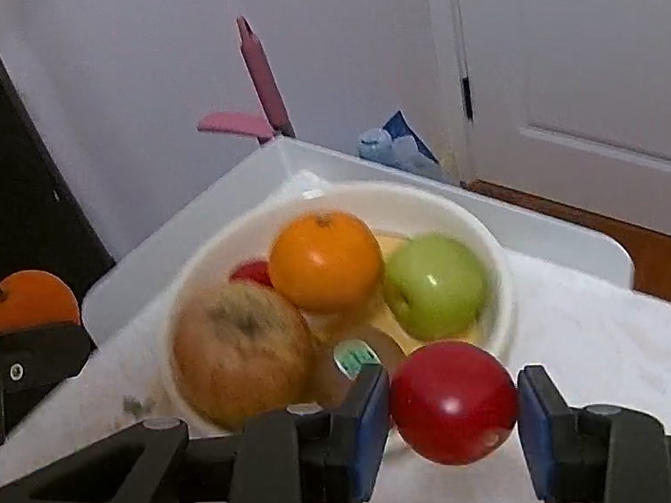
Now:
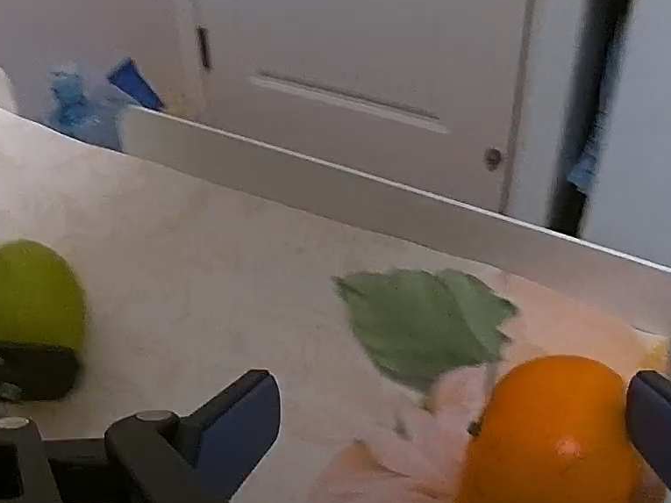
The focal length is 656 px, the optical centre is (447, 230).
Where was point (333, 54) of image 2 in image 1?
[613, 110]
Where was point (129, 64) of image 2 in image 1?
[397, 115]
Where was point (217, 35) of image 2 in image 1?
[482, 86]
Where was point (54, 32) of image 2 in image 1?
[329, 90]
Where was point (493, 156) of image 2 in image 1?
out of view
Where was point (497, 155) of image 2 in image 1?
out of view
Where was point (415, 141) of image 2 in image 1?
out of view
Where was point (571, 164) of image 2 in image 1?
out of view
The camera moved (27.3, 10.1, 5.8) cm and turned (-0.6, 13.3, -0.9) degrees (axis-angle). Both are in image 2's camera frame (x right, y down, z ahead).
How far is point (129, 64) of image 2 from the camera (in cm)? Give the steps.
In image 1: (397, 115)
Lens distortion: too large to triangulate
Depth ≈ 129.4 cm
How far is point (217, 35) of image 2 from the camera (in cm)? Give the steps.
In image 1: (482, 86)
Lens distortion: too large to triangulate
Depth ≈ 139.0 cm
